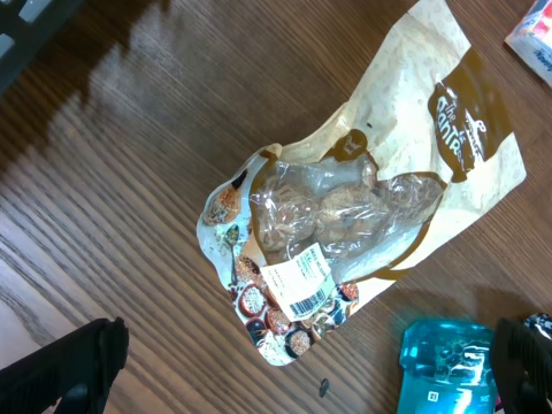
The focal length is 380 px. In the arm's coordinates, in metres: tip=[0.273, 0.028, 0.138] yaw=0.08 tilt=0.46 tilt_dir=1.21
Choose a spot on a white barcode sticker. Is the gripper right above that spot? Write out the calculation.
White barcode sticker: pixel (298, 280)
Going straight down, the gripper lands at: (260, 257)
Offset right in the image: about 0.023 m
Offset up in the image: about -0.015 m
Image right, in the arm's axes = (cos(yaw), sin(yaw)) = (cos(0.08), sin(0.08)) = (0.997, 0.080)
Image up, in the arm's axes = (-sin(yaw), cos(yaw)) = (-0.080, 0.997)
Move = offset right * image right + offset up * image up = 0.023 * (0.997, 0.080) + (-0.015) * (-0.080, 0.997) = (0.024, -0.013) m
Goal = tip + move = (0.273, 0.028) + (0.024, -0.013) = (0.297, 0.015) m
Length of the move = sqrt(0.024^2 + (-0.013)^2) = 0.027 m
Lined up (within 0.02 m)? 0.027 >= 0.02, so no
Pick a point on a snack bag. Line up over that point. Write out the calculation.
Snack bag: pixel (344, 202)
Going straight down, the gripper lands at: (260, 257)
Offset right in the image: about 0.048 m
Offset up in the image: about 0.031 m
Image right, in the arm's axes = (cos(yaw), sin(yaw)) = (cos(0.08), sin(0.08)) = (0.997, 0.080)
Image up, in the arm's axes = (-sin(yaw), cos(yaw)) = (-0.080, 0.997)
Move = offset right * image right + offset up * image up = 0.048 * (0.997, 0.080) + 0.031 * (-0.080, 0.997) = (0.045, 0.035) m
Goal = tip + move = (0.273, 0.028) + (0.045, 0.035) = (0.318, 0.063) m
Length of the move = sqrt(0.045^2 + 0.035^2) = 0.057 m
Lined up to begin with (within 0.02 m)? 0.057 >= 0.02, so no
